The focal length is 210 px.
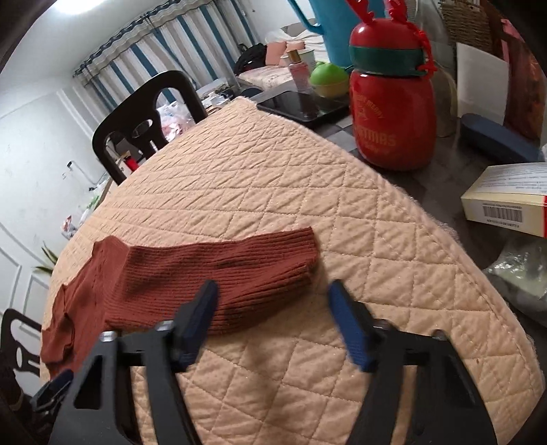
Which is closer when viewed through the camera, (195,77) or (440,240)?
(440,240)

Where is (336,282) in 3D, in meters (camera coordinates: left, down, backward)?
(-0.036, 0.029, -0.110)

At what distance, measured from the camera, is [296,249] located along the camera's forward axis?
0.146 m

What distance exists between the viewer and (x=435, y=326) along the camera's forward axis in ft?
0.270

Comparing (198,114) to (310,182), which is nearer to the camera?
(310,182)

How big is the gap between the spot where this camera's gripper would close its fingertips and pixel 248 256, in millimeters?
35

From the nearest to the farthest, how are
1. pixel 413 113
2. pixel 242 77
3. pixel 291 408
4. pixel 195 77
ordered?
1. pixel 291 408
2. pixel 413 113
3. pixel 242 77
4. pixel 195 77

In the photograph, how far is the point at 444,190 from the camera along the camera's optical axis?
0.430ft

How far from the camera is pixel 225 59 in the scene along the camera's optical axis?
9.315ft

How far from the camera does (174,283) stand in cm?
16.3

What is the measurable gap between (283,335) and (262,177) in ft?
0.491

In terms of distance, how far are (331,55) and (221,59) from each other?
3.915 metres

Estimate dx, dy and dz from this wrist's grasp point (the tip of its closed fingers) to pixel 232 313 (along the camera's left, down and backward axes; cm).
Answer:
(2.7, 1.8, 0.0)

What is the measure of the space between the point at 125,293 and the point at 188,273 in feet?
0.272

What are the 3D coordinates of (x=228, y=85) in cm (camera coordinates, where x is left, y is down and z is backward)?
(68.5, -227.6, -269.5)

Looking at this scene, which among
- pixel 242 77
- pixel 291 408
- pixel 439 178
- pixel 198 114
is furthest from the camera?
pixel 242 77

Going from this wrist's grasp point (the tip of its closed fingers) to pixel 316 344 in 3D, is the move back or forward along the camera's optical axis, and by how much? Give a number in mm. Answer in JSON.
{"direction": "back", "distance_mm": 23}

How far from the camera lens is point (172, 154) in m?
0.371

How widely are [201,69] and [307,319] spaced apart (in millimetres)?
4196

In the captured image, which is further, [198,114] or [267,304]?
[198,114]

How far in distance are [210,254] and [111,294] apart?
14.3 centimetres

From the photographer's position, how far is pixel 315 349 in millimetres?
105

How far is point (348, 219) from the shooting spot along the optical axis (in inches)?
5.68

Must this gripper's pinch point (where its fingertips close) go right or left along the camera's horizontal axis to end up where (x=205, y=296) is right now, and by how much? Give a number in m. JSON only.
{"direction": "left", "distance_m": 0.035}

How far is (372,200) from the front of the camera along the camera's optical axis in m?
0.144

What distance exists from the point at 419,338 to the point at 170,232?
9.43 inches

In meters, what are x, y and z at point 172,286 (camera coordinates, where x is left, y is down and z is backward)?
(0.085, 0.048, -0.162)
